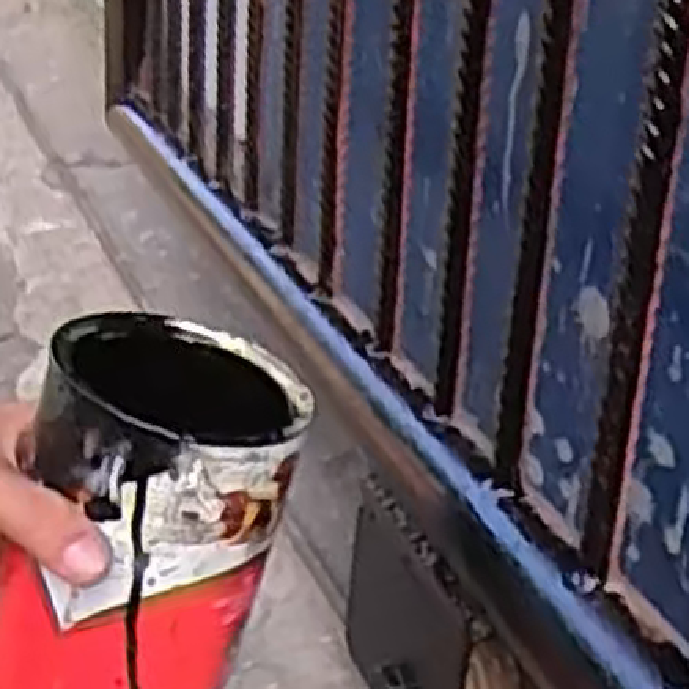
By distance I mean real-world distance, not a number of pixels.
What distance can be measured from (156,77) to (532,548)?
0.613 m

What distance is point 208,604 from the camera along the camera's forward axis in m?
0.447

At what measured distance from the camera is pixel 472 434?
1.659 feet

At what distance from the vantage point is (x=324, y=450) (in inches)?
31.15

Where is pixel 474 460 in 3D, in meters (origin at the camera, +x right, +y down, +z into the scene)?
(0.050, 0.045, 0.496)

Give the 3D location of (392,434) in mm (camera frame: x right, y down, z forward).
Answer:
(20, 38, 530)

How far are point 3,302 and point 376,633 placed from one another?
0.586 meters

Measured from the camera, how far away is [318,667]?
2.016ft

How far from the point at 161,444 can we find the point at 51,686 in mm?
109

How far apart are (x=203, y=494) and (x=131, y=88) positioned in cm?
63.9

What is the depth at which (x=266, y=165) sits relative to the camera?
711mm

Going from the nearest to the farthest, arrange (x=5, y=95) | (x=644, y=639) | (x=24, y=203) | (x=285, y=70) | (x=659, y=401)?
(x=644, y=639), (x=659, y=401), (x=285, y=70), (x=24, y=203), (x=5, y=95)

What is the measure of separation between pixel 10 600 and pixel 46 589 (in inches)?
1.28

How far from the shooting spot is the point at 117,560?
0.427 meters

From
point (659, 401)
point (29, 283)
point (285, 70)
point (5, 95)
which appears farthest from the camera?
point (5, 95)

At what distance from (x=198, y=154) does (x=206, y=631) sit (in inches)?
17.67

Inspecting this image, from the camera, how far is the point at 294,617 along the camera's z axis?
647 mm

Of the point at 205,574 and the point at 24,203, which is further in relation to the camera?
the point at 24,203

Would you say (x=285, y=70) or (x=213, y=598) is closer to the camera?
(x=213, y=598)

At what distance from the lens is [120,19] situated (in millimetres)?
1013

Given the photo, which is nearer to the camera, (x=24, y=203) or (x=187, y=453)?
(x=187, y=453)

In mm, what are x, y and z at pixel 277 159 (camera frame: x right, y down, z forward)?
(-38, -105, 699)

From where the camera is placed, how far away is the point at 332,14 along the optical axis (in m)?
0.568
